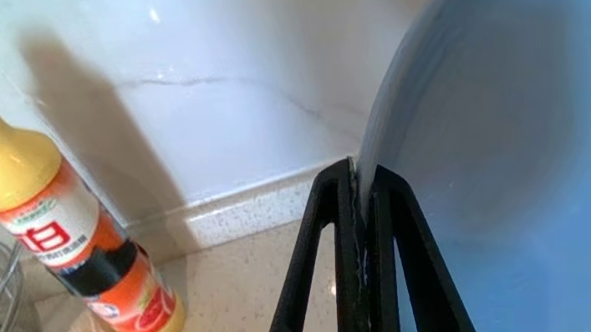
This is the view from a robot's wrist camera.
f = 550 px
Between the sauce bottle near (58,223) and the spot at (340,84), which is at greater depth?
[A] the sauce bottle near (58,223)
[B] the spot at (340,84)
-> B
closer one? the spot at (435,127) / the spot at (558,316)
[A] the spot at (558,316)
[B] the spot at (435,127)
-> B
How far does the camera sit from the spot at (183,213)?
[A] 46.5 cm
[B] 25.0 cm
-> A
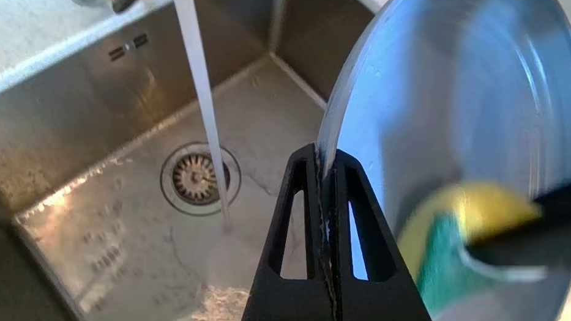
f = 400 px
Between the spot at (69,167) and the spot at (414,239), which is at greater depth?
[A] the spot at (69,167)
[B] the spot at (414,239)
-> A
closer one? the spot at (135,169) / the spot at (415,260)
[A] the spot at (135,169)
[B] the spot at (415,260)
-> B
How far does the camera sit from the spot at (488,125)?
[A] 4.4 cm
[B] 20.0 cm
[C] 42.6 cm
[D] 9.4 cm
-> B
